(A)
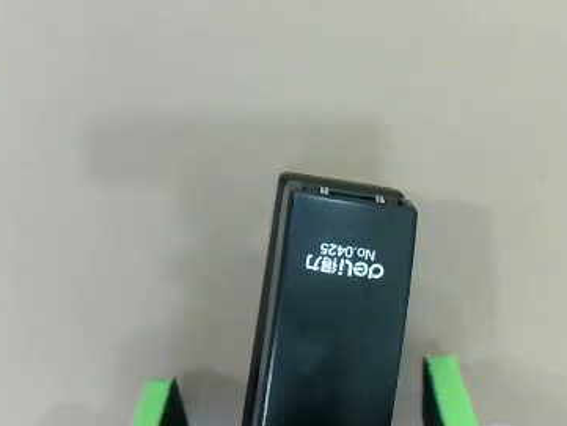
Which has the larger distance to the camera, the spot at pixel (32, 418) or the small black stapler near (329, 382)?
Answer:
spot at pixel (32, 418)
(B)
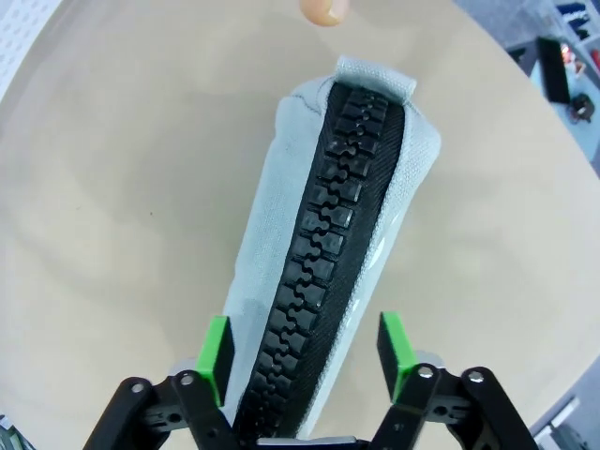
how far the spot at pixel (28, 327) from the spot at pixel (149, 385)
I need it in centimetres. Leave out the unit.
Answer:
23.2
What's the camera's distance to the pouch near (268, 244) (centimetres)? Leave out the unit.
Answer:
17.8
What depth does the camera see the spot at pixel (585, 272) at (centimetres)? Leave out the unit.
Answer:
18.0
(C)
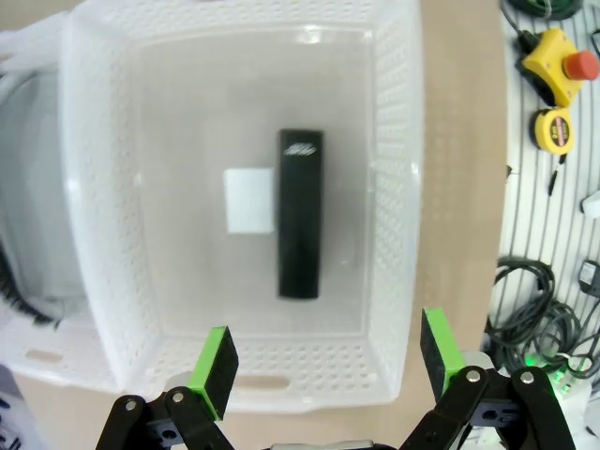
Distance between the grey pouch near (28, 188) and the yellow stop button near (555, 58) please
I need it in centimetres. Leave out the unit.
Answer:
55.9
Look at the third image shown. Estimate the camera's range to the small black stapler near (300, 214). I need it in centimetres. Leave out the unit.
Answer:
21.5
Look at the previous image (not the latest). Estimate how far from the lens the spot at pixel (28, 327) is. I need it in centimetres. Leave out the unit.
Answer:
22.3
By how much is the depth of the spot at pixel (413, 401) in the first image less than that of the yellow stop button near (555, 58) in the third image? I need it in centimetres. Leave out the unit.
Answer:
13.2
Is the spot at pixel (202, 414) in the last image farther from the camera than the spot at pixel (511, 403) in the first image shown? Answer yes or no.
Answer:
No.
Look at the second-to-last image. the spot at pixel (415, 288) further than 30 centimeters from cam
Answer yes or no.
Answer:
No.
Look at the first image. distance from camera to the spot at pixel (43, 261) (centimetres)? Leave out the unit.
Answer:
15.4
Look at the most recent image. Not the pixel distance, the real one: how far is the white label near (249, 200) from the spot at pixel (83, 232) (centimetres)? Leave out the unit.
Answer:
12.5
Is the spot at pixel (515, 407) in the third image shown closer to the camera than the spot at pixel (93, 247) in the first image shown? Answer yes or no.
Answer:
Yes.
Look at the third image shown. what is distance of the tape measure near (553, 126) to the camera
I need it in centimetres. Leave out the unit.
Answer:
33.0
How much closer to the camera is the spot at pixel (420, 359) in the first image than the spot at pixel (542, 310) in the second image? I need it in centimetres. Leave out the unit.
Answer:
2.8
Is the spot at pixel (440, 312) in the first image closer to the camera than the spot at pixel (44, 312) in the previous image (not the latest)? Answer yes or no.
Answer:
Yes.
